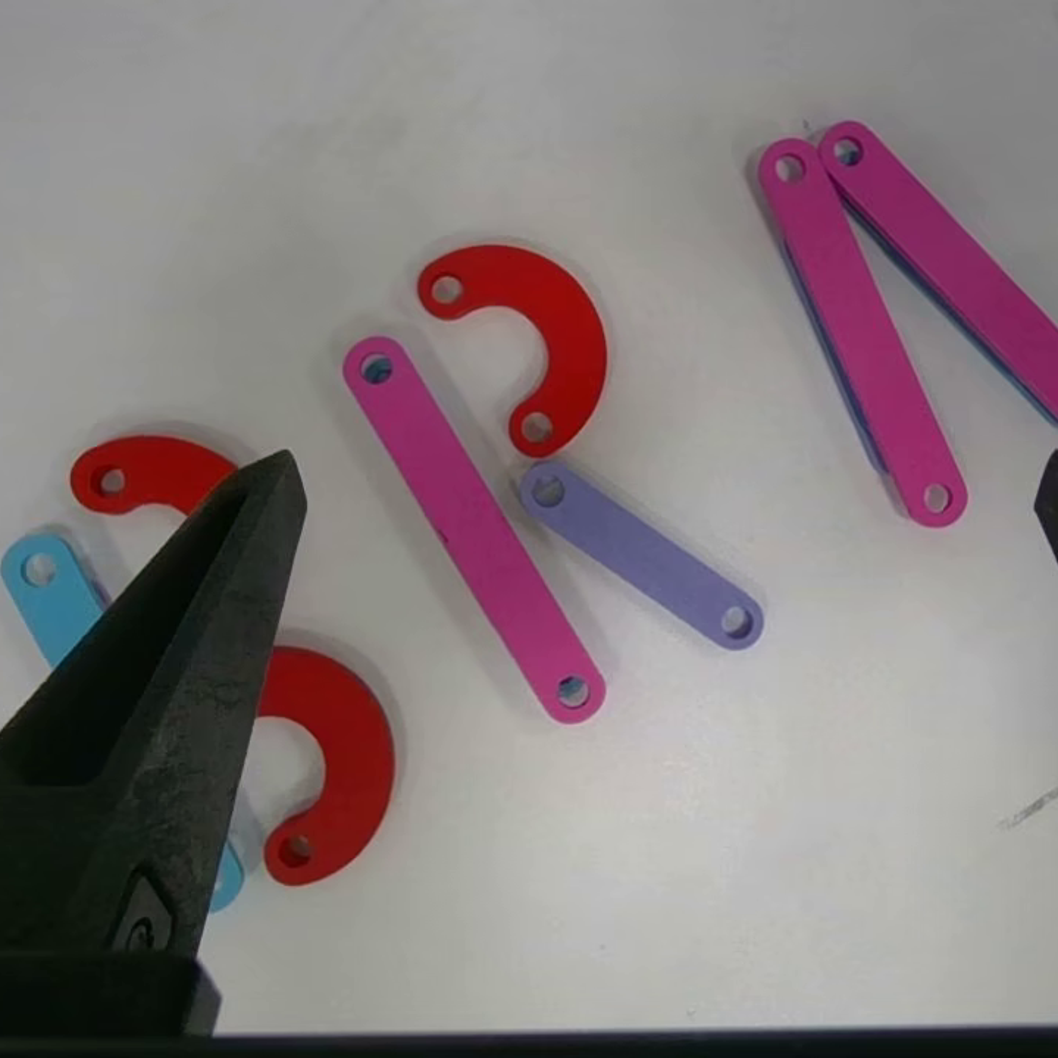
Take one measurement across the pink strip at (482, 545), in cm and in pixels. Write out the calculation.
Actual size ~ 13.1 cm
Edge pixels: (360, 343), (587, 718)
Size in pixels = sqrt((587 - 360)**2 + (718 - 343)**2) = 438 px
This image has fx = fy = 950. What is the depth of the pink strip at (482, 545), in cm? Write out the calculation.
Depth = focal length * actual size / size in pixels = 950 * 13.1 / 438 = 28.4 cm
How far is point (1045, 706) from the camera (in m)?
0.309
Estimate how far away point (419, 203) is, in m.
0.294
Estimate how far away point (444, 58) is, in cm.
29.6
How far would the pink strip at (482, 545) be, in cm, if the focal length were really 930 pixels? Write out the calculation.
Depth = focal length * actual size / size in pixels = 930 * 13.1 / 438 = 27.8 cm
